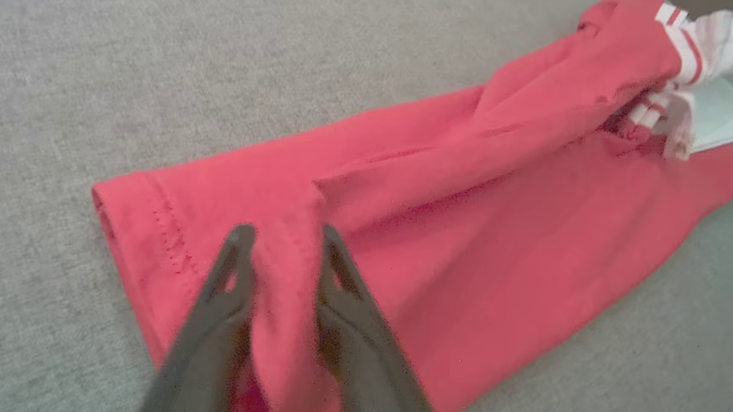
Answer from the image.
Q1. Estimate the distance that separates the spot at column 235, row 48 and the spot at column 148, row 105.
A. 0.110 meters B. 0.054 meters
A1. B

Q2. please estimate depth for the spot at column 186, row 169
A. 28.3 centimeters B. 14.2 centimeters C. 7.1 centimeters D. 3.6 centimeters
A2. B

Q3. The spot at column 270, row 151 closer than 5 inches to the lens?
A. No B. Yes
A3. A

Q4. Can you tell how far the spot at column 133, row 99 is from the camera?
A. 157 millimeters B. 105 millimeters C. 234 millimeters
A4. A

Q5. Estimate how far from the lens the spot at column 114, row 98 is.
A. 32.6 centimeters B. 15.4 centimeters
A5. B

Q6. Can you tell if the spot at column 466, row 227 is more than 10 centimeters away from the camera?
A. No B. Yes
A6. B

